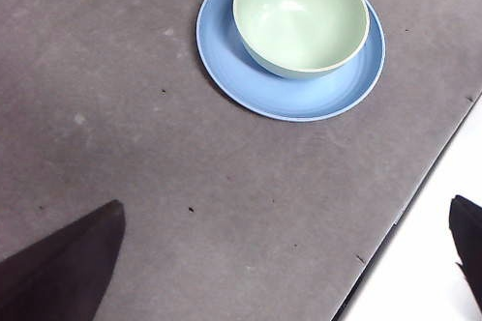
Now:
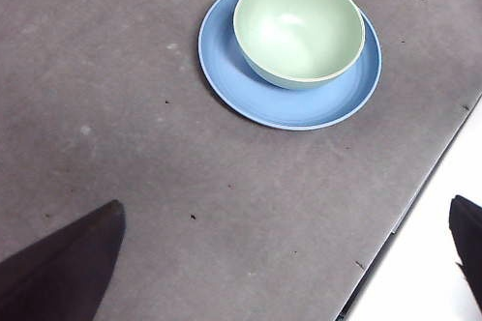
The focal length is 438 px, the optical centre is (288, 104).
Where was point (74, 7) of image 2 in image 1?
out of view
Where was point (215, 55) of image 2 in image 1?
[213, 42]
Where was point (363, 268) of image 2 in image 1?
[364, 262]
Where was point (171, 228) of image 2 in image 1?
[169, 221]
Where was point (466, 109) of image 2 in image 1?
[470, 101]
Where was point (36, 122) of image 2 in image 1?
[28, 110]
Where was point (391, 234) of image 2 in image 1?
[393, 226]
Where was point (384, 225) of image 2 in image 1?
[385, 219]
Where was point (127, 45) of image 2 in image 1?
[122, 31]
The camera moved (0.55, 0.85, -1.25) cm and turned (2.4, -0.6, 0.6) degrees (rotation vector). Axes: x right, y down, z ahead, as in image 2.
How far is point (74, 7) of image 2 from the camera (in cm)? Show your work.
In image 1: out of view, so can't triangulate
Estimated depth ≈ 49.0 cm
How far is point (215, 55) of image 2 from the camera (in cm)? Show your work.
In image 1: (213, 42)
Lens distortion: small
With the camera's turn undone = (213, 42) rotated by (-2.4, 0.6, -0.6) degrees = (218, 61)
Parallax in y = 61 - 55 = 6 px, too small to triangulate
Estimated depth ≈ 47.3 cm
